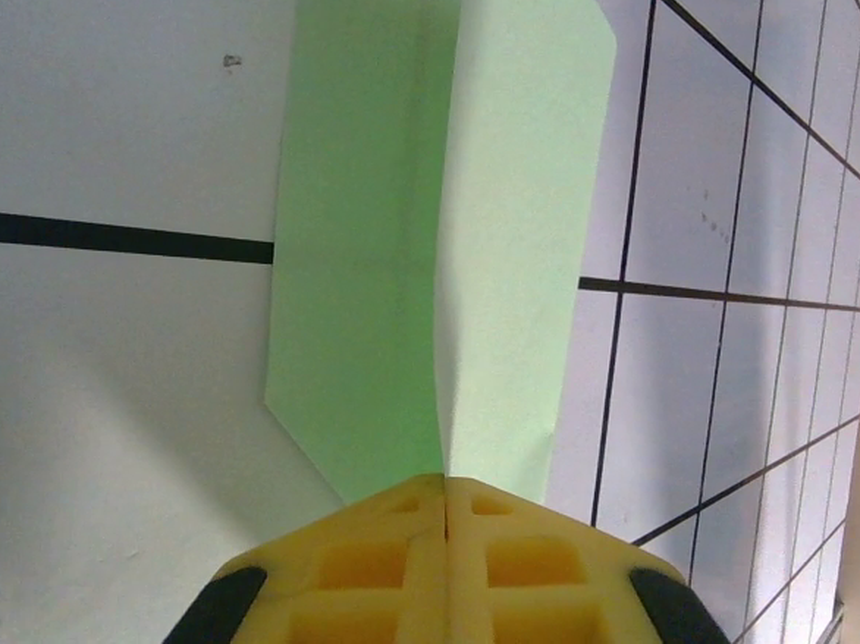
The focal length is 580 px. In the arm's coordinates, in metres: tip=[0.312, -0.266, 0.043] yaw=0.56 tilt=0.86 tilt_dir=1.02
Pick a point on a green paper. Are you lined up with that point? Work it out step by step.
Green paper: pixel (350, 379)
Spot straight below the gripper: (317, 450)
Error right in the picture ≈ 0.008 m
Error up in the picture ≈ 0.014 m
Picture right, in the arm's axes = (cos(yaw), sin(yaw)) = (cos(0.56), sin(0.56)) = (0.847, 0.531)
Picture up, in the arm's axes = (-sin(yaw), cos(yaw)) = (-0.531, 0.847)
Move = error right * picture right + error up * picture up = 0.008 * (0.847, 0.531) + 0.014 * (-0.531, 0.847) = (-0.001, 0.016) m
Target = tip + move = (0.312, -0.266) + (-0.001, 0.016) = (0.311, -0.250) m
Distance to move = sqrt((-0.001)^2 + 0.016^2) = 0.016 m
Lined up (within 0.02 m)? 0.016 < 0.02, so yes
